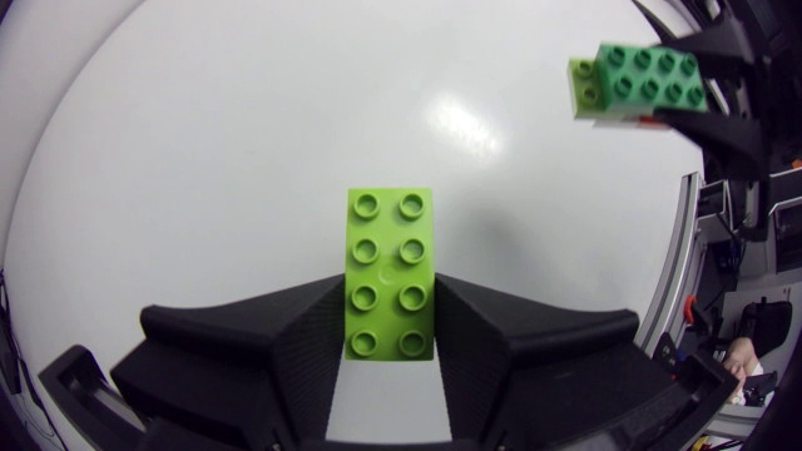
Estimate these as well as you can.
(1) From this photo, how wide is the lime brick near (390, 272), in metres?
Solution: 0.031
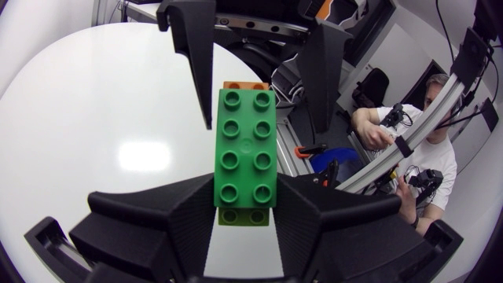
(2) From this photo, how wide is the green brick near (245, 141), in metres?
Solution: 0.031
